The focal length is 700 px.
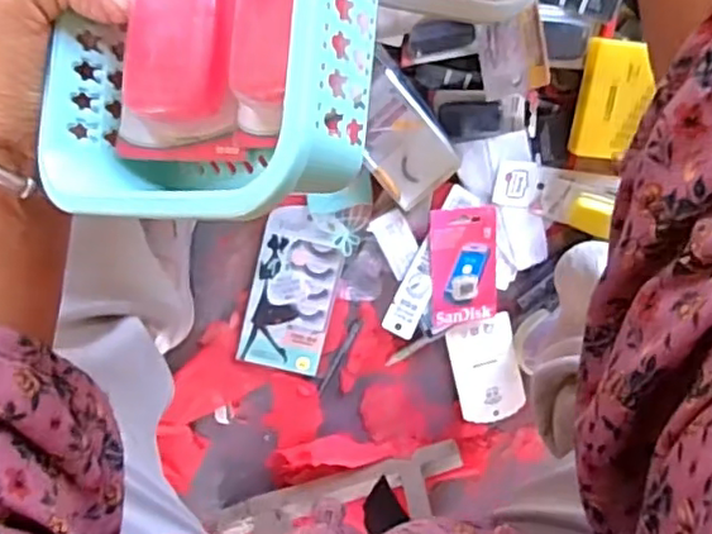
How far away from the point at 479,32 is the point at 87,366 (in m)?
0.48

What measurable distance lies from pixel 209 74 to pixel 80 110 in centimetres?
5.3

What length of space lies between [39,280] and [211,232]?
50.3cm

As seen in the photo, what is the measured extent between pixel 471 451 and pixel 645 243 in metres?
0.60

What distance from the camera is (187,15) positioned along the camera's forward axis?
0.25 metres

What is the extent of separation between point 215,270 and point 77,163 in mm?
549

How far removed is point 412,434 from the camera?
2.698ft

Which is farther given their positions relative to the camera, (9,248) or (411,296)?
(411,296)

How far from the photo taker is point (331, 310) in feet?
2.60

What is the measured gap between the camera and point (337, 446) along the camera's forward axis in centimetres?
80.5

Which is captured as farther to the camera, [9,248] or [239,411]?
[239,411]

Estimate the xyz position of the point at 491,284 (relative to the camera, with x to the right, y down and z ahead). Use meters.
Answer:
(0.149, 0.019, 0.766)

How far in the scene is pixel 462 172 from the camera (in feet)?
2.44

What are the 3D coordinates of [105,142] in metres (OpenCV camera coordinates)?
(-0.096, -0.048, 0.274)

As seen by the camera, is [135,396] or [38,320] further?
[135,396]

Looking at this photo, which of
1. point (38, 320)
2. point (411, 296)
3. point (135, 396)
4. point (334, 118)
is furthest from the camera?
point (411, 296)

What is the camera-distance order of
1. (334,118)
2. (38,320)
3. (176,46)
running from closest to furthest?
(334,118), (176,46), (38,320)

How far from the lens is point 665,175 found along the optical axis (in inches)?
10.11

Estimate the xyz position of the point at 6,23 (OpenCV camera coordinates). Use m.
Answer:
(-0.119, -0.083, 0.246)

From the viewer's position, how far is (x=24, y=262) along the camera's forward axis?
294mm

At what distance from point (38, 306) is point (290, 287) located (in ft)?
1.57

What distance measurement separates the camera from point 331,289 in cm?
78.4

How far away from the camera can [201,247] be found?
803 mm
